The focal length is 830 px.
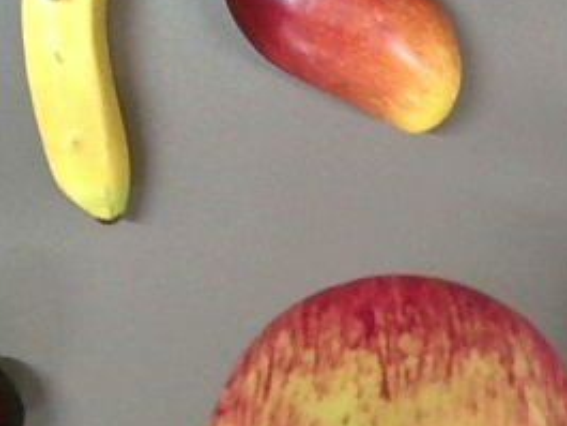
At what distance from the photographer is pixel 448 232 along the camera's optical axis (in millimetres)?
416

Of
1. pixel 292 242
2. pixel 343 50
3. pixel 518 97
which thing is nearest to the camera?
pixel 343 50

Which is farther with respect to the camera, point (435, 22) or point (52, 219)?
point (52, 219)

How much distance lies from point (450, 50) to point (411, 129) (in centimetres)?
4.0

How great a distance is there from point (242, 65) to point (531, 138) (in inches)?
5.74

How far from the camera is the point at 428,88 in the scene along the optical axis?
35.7cm

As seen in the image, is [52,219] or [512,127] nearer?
[512,127]

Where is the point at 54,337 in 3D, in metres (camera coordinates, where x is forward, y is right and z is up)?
(0.462, -0.116, -0.065)

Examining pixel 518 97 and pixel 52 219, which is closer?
pixel 518 97

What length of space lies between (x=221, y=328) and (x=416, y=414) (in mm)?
338

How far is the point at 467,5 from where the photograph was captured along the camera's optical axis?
38.9cm

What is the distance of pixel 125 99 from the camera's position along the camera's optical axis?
16.84 inches

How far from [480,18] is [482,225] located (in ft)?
0.338

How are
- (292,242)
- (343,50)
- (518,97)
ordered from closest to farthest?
1. (343,50)
2. (518,97)
3. (292,242)

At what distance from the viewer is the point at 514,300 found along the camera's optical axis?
0.418 meters

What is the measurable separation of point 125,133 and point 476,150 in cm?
17.3

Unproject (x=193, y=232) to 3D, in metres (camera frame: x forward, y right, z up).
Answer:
(0.437, -0.044, -0.010)

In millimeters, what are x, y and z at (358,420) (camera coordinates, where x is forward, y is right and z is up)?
(115, 10, -29)

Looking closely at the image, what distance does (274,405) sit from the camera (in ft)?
0.406

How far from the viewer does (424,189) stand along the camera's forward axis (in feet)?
1.355

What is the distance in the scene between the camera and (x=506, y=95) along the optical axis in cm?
39.6

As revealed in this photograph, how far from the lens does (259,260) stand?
435mm

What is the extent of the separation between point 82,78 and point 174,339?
0.468 feet
